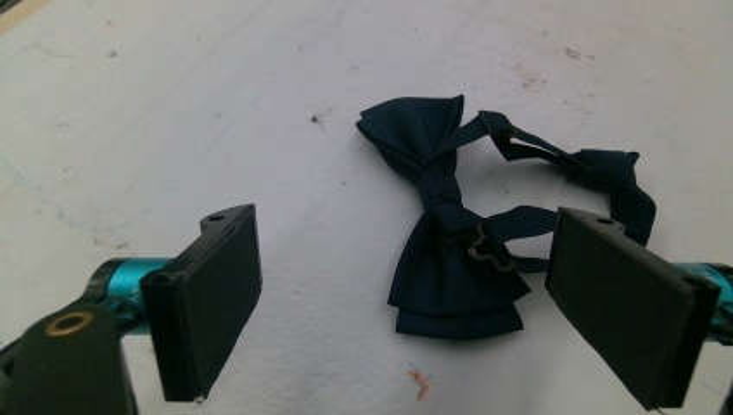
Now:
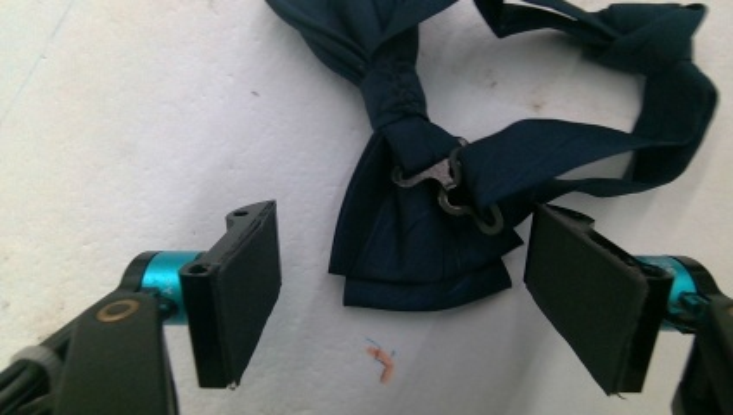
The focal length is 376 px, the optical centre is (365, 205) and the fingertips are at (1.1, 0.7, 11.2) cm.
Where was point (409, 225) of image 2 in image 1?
[447, 274]
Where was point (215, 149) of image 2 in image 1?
[311, 216]
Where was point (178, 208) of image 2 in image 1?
[280, 253]
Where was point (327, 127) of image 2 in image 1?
[391, 209]
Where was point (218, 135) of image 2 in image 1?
[315, 207]
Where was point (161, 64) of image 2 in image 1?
[284, 160]
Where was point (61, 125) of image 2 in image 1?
[209, 191]
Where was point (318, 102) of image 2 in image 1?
[387, 193]
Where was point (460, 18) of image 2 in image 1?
[484, 150]
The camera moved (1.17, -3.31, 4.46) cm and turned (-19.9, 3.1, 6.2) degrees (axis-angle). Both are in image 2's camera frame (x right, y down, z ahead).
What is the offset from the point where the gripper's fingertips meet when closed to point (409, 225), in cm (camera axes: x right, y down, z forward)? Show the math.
In image 1: (447, 274)
Lens distortion: small
Without the rotation = (447, 274) rotated by (19.9, -3.1, -6.2) degrees = (426, 134)
Disparity in y = 134 − 225 = -91 px
Pixels from centre = 134 − 205 = -71 px
Depth = (focal length × move down − pixels from centre × move ahead) ÷ disparity = (376 × (-3.31) − (-71) × 4.46) ÷ (-91) = (-1244.56 − (-316.66)) ÷ (-91) = -927.9 ÷ (-91) = 10.2 cm
Right of the camera = (x − centre x) × depth ÷ focal length = (409 − 365) × 10.2 ÷ 376 = 1.2 cm
Down from the camera = (y − centre y) × depth ÷ focal length = (225 − 205) × 10.2 ÷ 376 = 0.5 cm
From the fingertips = (right, down, depth) − fingertips = (1.2, 0.5, 10.2) − (1.1, 0.7, 11.2) = (0.1, -0.2, -1.0) cm
Between the fingers? yes
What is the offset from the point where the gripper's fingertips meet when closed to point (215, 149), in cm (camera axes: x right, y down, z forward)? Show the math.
In image 1: (311, 216)
Lens distortion: small
Without the rotation = (311, 216) rotated by (19.9, -3.1, -6.2) degrees = (281, 88)
Disparity in x = 281 − 215 = 66 px
Pixels from centre = 281 − 365 = -84 px
Depth = (focal length × move right − pixels from centre × move ahead) ÷ disparity = (376 × 1.17 − (-84) × 4.46) ÷ 66 = (439.92 − (-374.64)) ÷ 66 = 814.56 ÷ 66 = 12.3 cm
Right of the camera = (x − centre x) × depth ÷ focal length = (215 − 365) × 12.3 ÷ 376 = -4.9 cm
Down from the camera = (y − centre y) × depth ÷ focal length = (149 − 205) × 12.3 ÷ 376 = -1.8 cm
From the fingertips = (right, down, depth) − fingertips = (-4.9, -1.8, 12.3) − (1.1, 0.7, 11.2) = (-6.0, -2.5, 1.1) cm
Between the fingers? no
